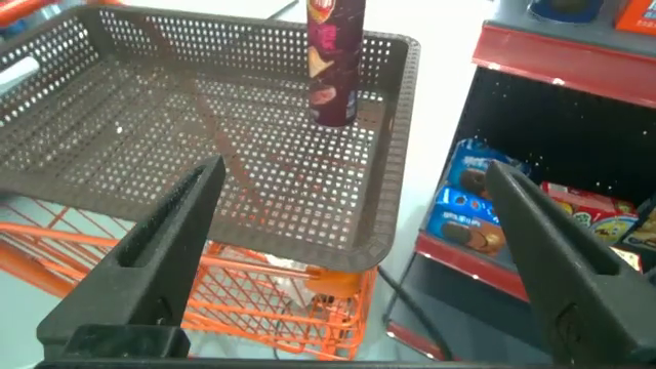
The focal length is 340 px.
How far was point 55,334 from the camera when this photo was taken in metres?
0.064

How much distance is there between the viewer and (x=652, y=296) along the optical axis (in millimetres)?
74

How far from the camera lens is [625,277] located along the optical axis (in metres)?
0.079
